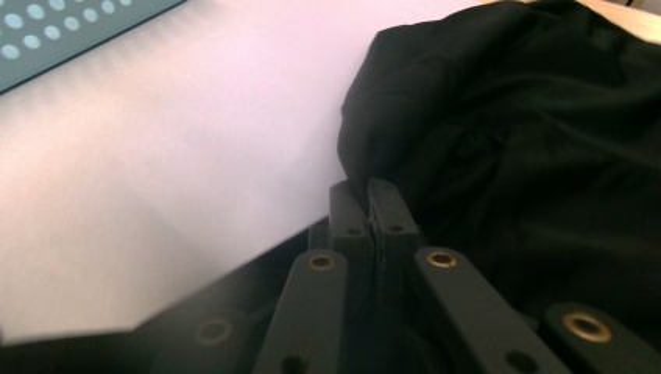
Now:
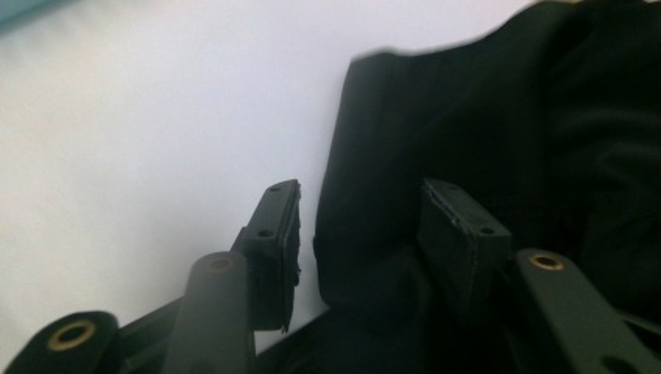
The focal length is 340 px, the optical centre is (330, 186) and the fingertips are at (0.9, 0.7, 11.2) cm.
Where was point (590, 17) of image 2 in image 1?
[537, 18]
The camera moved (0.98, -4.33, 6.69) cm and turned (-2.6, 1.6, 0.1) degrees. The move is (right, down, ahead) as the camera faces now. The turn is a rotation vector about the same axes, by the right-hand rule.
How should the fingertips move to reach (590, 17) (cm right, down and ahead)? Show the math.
In image 1: (537, 18)
Lens distortion: small
Corrected for the turn = (537, 18) rotated by (2.6, -1.6, -0.1) degrees = (529, 1)
Disparity in x = 529 - 590 = -61 px
Pixels from centre = 529 - 330 = 199 px
Depth = (focal length · move right - pixels from centre · move ahead) / disparity = (340 · 0.98 - 199 · 6.69) / (-61) = (333.2 - 1331.31) / (-61) = -998.11 / (-61) = 16.4 cm
Right of the camera ≈ 12.7 cm
Down from the camera ≈ -8.3 cm
Offset = (right, down, depth) - fingertips = (12.7, -8.3, 16.4) - (0.9, 0.7, 11.2) = (11.8, -9.0, 5.2) cm
Between the fingers? no
